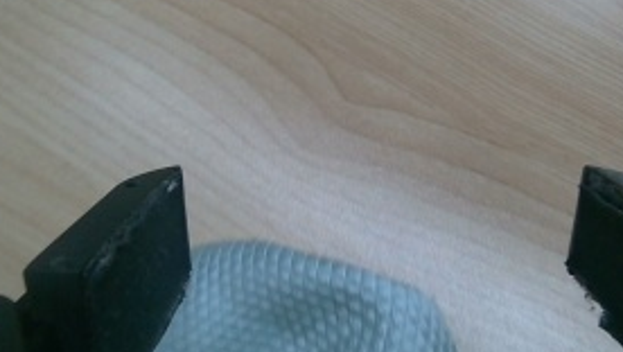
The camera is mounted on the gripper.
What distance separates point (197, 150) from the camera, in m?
About 0.17 metres from the camera.

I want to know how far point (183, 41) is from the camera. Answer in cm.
Roughly 19 centimetres from the viewpoint.

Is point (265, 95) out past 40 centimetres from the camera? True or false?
False.

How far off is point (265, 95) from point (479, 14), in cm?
9 centimetres

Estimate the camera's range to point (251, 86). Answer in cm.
The depth is 18 centimetres.

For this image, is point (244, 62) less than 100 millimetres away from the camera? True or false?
False.

